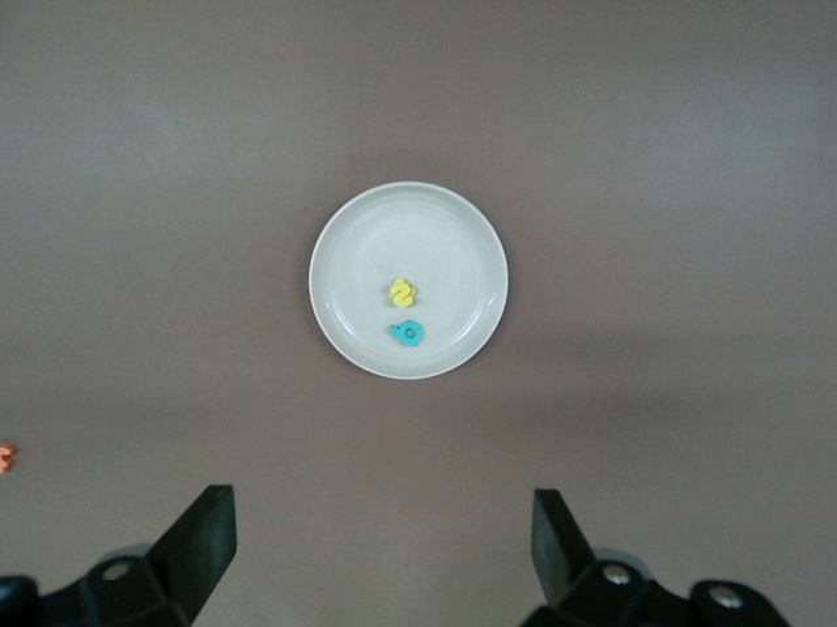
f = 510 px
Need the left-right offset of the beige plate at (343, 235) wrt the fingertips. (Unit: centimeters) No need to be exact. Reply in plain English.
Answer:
Roughly 6 cm to the left for the beige plate at (343, 235).
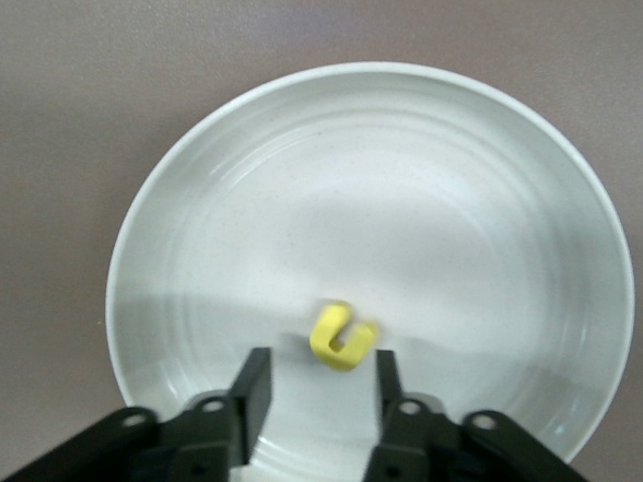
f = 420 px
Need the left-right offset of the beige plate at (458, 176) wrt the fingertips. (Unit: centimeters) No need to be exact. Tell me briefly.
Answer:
Roughly 5 cm to the right for the beige plate.
